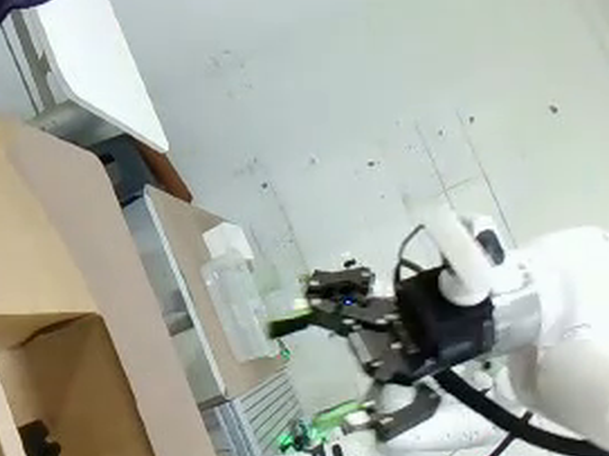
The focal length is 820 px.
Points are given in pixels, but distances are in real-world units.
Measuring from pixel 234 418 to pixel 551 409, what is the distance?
1.39m

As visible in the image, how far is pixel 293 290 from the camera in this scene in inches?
140.40

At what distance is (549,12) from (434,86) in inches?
25.47

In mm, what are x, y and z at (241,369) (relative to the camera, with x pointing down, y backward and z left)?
(385, -2193, 166)

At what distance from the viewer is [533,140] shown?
3.50m

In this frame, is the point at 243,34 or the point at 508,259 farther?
the point at 243,34

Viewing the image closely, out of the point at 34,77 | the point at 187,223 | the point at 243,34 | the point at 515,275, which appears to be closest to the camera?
the point at 515,275

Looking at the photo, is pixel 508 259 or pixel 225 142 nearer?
pixel 508 259

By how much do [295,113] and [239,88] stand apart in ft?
0.91

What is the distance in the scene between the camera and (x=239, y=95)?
3.60 metres

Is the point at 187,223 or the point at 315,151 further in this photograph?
the point at 315,151

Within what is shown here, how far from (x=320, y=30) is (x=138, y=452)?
3.11 meters

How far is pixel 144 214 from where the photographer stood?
2071mm

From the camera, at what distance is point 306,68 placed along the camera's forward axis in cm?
357.9

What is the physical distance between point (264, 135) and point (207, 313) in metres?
1.61

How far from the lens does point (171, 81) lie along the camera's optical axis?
3.58m

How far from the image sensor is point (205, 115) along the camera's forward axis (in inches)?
142.35

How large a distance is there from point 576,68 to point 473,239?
10.324 ft

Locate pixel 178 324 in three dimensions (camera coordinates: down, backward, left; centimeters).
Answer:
(24.0, -199.5, 30.9)

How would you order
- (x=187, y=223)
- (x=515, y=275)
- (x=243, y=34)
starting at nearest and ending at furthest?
1. (x=515, y=275)
2. (x=187, y=223)
3. (x=243, y=34)

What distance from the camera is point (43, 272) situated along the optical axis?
2.015 ft

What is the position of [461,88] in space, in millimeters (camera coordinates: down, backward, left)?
(-607, -3529, -704)

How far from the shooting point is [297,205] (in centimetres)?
357.5
